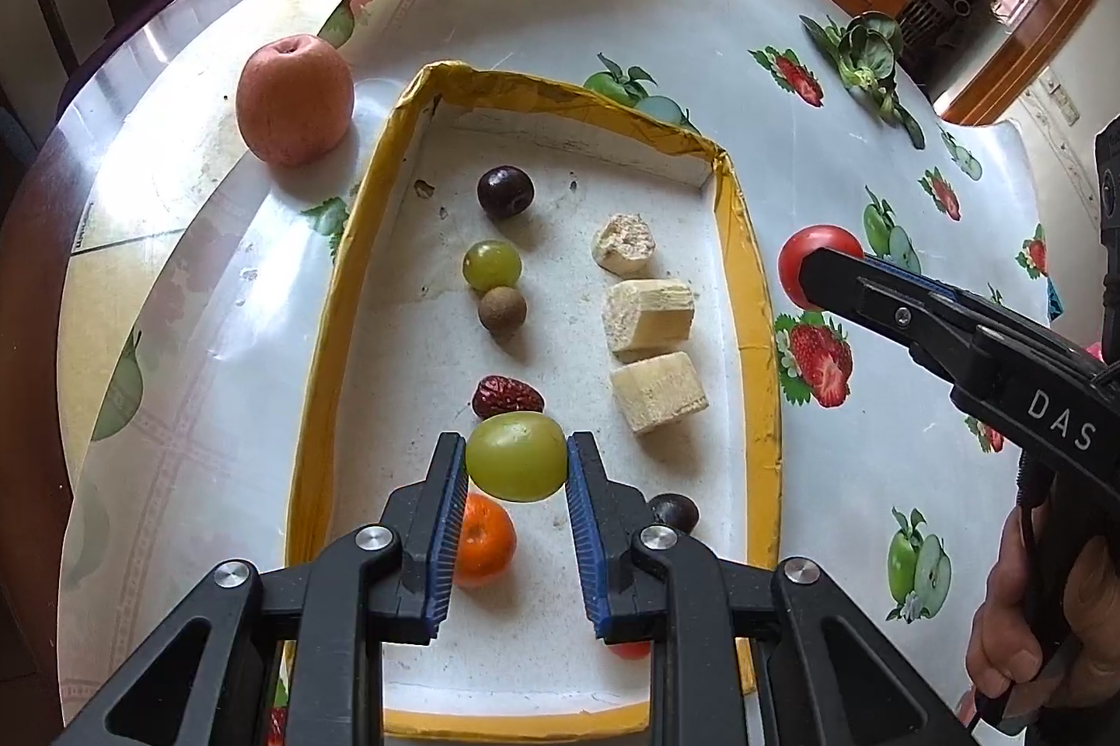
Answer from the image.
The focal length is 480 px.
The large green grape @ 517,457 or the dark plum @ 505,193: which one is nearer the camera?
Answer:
the large green grape
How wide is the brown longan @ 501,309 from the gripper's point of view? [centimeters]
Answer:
2.1cm
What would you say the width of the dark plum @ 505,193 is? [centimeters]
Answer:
2.8cm
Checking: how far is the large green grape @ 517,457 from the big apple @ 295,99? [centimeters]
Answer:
20.2cm
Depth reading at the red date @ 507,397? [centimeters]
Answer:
19.1cm
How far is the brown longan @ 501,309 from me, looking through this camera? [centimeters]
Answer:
20.5cm
